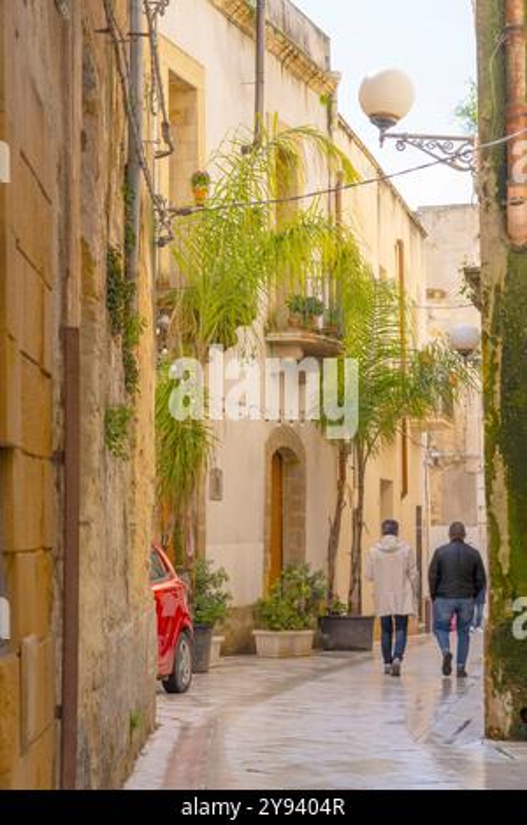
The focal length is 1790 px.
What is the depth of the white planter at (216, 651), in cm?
2003.9
